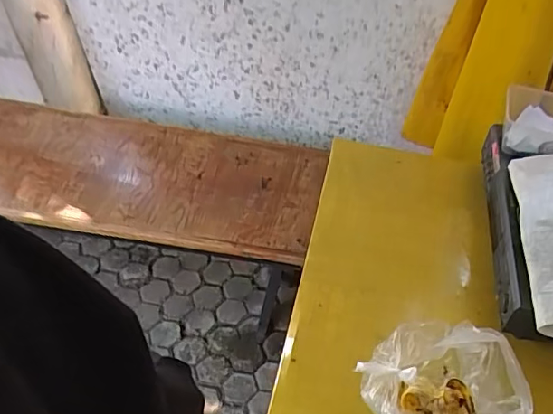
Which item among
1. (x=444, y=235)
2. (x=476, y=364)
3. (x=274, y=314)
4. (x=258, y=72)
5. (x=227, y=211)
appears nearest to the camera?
(x=476, y=364)

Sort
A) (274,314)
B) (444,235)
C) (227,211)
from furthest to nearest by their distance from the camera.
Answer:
(274,314)
(227,211)
(444,235)

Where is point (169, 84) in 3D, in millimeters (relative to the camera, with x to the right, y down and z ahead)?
(-287, -333, 1583)

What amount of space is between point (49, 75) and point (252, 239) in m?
0.751

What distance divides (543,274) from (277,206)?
0.762m

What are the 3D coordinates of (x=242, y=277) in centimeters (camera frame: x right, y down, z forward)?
(-11.1, 24.6, 181.7)

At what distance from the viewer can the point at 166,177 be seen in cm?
138.9

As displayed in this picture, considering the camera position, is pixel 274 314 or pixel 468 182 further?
pixel 274 314

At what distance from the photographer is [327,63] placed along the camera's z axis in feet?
4.541

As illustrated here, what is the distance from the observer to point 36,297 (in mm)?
253

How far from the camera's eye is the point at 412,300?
2.579ft

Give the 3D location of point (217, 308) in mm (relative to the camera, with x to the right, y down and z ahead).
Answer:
(-186, 338, 1736)

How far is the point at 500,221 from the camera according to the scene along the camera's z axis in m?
0.836

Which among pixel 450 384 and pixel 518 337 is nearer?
pixel 450 384

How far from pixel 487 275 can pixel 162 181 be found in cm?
85.1

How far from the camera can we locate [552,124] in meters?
0.921

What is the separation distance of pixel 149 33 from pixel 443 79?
0.769 metres

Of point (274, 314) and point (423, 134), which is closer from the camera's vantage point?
point (423, 134)

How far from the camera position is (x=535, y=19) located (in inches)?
41.06

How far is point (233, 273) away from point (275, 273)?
14.9 cm

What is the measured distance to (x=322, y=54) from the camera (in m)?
1.373

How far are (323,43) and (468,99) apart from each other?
1.247 feet

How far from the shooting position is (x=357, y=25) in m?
1.302
